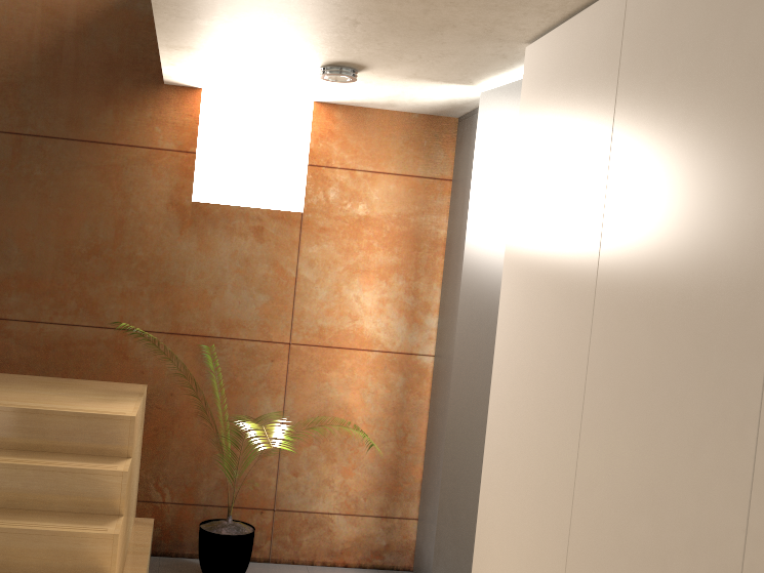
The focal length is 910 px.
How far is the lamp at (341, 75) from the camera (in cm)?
409.7
